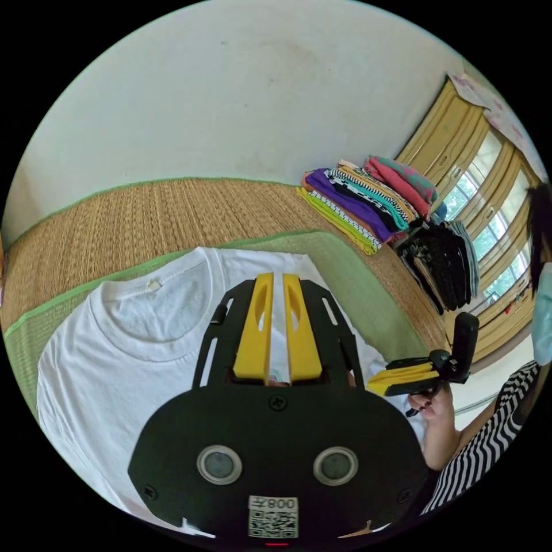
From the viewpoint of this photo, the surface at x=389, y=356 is 0.278 meters away.
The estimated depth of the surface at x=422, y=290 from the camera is 0.589 meters.
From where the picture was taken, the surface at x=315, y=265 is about 0.338 meters away.
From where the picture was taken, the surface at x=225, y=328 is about 0.078 meters away.
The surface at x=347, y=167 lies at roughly 0.429 meters from the camera.
